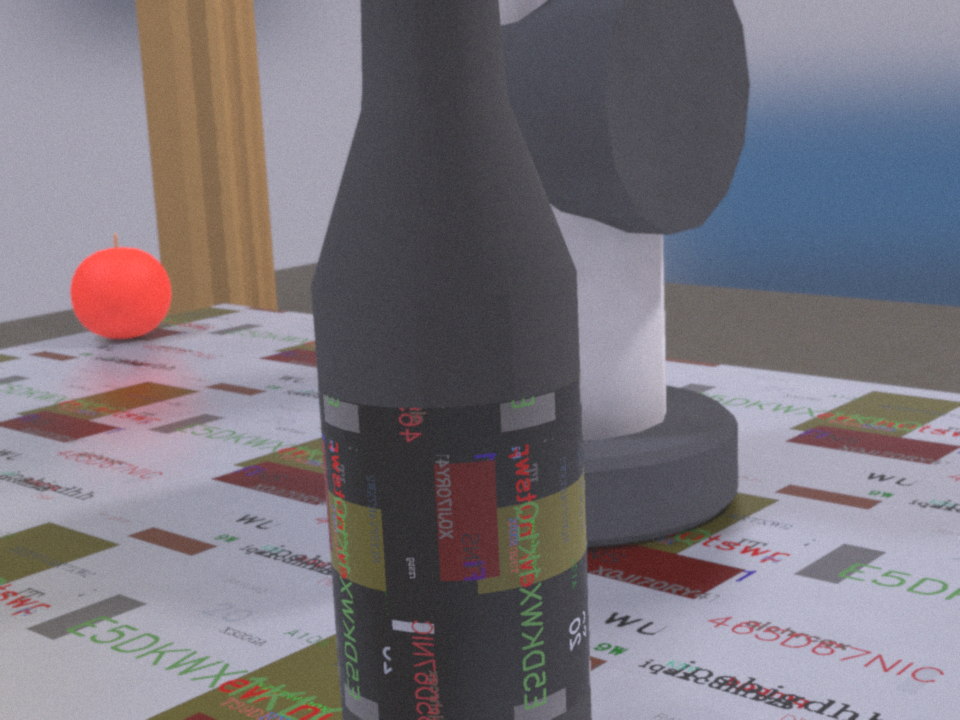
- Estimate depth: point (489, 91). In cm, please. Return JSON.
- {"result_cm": 31}
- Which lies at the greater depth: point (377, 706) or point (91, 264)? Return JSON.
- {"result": "point (91, 264)"}
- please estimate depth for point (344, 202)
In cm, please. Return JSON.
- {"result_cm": 31}
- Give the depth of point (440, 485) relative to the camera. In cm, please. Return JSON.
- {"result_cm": 30}
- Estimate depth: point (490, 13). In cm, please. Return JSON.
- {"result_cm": 31}
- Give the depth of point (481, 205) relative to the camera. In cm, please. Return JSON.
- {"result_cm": 30}
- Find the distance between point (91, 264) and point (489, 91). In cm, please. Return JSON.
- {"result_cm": 73}
